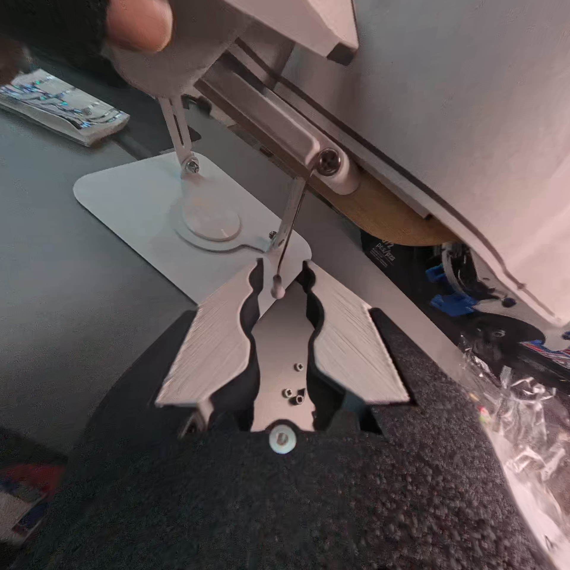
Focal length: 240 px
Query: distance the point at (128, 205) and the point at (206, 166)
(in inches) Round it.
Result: 5 inches
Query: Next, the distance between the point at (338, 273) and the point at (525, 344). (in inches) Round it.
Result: 9 inches
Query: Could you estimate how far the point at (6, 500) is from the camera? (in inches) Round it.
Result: 4 inches
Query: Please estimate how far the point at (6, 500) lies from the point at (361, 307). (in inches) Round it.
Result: 7 inches
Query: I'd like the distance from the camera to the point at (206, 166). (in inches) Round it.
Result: 13 inches
